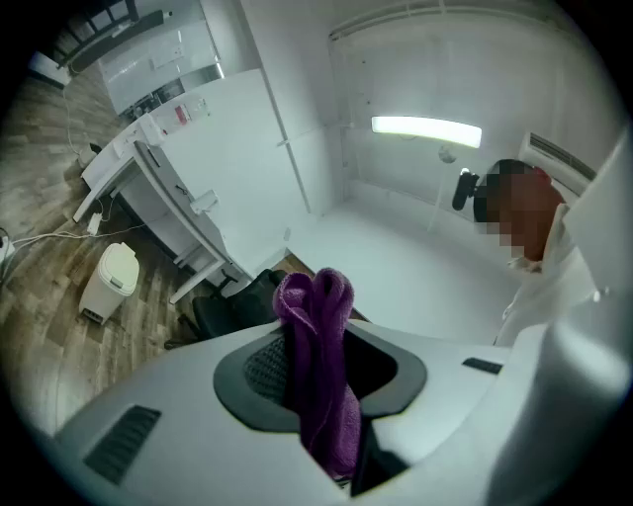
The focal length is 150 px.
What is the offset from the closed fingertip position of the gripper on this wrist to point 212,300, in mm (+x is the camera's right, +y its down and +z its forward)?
(-868, 384, 946)

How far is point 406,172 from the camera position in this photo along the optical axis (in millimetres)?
1894

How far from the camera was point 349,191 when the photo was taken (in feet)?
9.97

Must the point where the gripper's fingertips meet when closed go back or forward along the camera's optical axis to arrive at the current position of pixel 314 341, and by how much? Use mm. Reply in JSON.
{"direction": "back", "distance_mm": 22}

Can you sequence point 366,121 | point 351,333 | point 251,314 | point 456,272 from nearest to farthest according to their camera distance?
1. point 351,333
2. point 251,314
3. point 456,272
4. point 366,121

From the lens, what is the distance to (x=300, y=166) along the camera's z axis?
2.12 meters

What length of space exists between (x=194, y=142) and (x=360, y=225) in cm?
257.0

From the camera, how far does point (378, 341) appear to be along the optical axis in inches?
2.74

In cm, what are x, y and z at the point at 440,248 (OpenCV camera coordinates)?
(179.0, 0.9, 181.7)

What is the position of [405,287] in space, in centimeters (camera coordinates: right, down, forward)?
(107.1, 47.7, 164.4)

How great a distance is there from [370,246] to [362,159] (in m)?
1.54

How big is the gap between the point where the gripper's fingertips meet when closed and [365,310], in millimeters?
1723

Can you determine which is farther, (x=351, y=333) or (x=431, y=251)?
(x=431, y=251)

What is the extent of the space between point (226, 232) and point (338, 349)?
2.20m

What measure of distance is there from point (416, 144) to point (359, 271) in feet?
6.18

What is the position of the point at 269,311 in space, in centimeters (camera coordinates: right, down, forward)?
(-44.3, 60.1, 131.4)

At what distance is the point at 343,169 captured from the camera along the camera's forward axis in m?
2.68

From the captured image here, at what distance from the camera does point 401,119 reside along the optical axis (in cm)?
119.1

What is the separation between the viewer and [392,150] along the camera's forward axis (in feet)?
6.10

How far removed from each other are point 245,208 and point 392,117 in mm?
2119

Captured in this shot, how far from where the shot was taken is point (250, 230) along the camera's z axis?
82.89 inches

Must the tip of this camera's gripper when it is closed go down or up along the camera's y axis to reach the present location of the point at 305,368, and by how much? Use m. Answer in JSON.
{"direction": "down", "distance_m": 0.023}

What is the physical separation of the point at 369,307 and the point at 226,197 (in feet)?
7.17

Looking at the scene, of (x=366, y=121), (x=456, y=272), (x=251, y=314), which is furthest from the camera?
(x=366, y=121)

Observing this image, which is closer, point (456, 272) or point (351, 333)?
point (351, 333)

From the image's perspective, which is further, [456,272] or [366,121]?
[366,121]

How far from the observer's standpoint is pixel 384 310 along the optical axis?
1.54 meters
